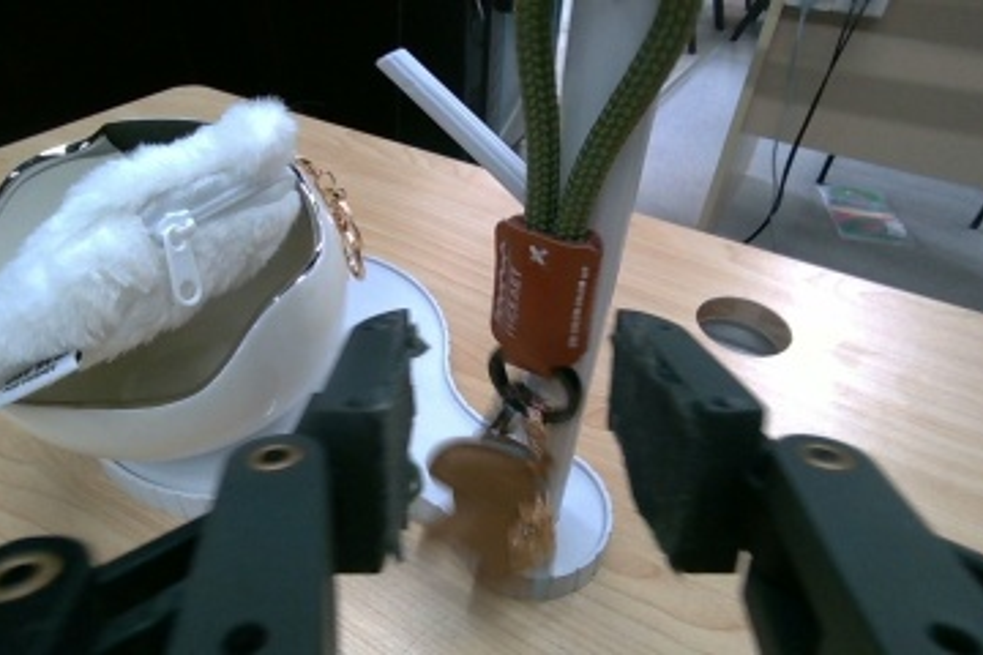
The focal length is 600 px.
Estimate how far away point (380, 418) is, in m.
0.07
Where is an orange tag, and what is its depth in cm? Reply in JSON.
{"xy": [544, 266], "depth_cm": 11.3}
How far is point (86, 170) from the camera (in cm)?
23.7
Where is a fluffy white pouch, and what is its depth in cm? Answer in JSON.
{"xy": [184, 211], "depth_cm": 16.0}
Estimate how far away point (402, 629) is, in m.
0.20
